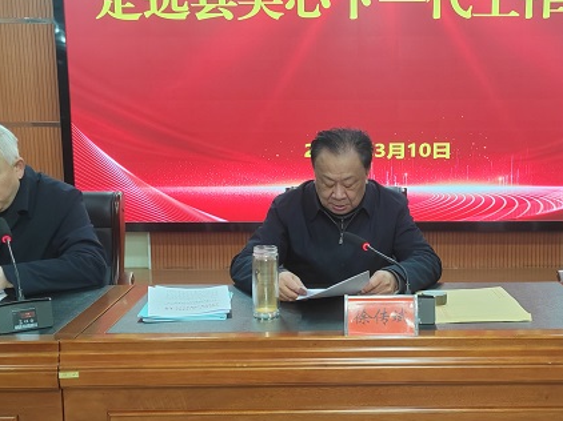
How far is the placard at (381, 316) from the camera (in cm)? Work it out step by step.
Endpoints: (344, 316), (417, 316)
Actual span ≈ 17.3 cm
Span in pixels = 417 − 344 = 73 px
Focal length ≈ 830 px
Distance from the camera = focal length × actual span ÷ span in pixels = 830 × 17.3 ÷ 73 = 196.7 cm
